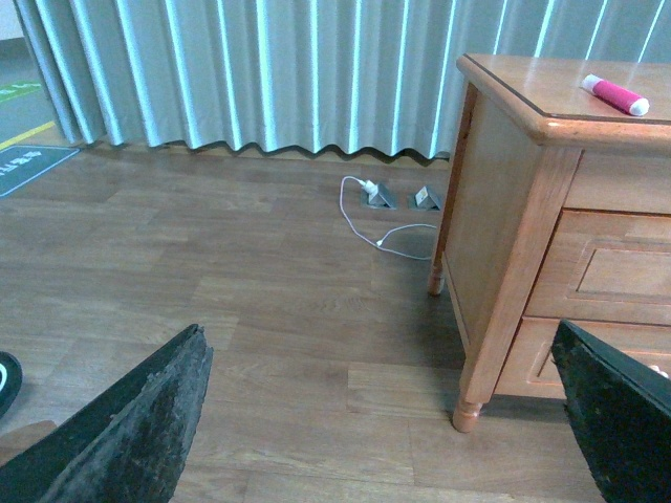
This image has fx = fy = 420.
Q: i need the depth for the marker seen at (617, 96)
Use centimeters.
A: Approximately 40.9cm.
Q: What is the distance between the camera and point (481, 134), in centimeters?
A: Around 63.1cm.
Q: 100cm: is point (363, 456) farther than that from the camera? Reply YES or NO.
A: NO
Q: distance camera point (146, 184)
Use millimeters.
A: 1427mm.
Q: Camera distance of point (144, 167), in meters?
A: It's 1.552m away.
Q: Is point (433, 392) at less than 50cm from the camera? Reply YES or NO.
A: NO
